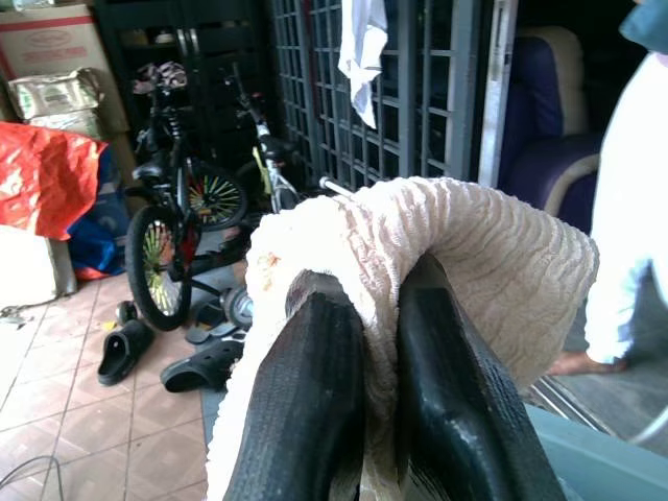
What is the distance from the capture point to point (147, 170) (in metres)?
1.439

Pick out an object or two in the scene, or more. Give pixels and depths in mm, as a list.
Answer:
- bicycle (172,239): 1472 mm
- gate (418,94): 1102 mm
- cream towel (459,251): 97 mm

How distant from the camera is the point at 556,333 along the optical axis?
0.111 m

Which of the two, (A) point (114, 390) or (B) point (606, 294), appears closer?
(B) point (606, 294)

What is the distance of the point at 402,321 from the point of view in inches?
2.57

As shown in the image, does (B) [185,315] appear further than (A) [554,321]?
Yes

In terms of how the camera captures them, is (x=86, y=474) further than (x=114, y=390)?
No

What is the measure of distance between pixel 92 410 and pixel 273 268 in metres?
1.366

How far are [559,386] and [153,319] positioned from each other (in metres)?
1.158

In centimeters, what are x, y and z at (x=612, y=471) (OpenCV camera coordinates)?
(20.0, 16.0, 30.1)

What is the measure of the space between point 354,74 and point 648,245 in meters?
0.870

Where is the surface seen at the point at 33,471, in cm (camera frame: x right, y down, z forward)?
(-74.8, 55.9, 105.7)

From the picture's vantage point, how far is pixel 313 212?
0.085 m

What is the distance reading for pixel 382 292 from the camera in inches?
2.66

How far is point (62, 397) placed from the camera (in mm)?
1253

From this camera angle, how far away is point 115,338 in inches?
52.77

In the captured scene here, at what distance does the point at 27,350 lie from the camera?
1449 millimetres

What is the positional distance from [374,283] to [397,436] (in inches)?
0.94
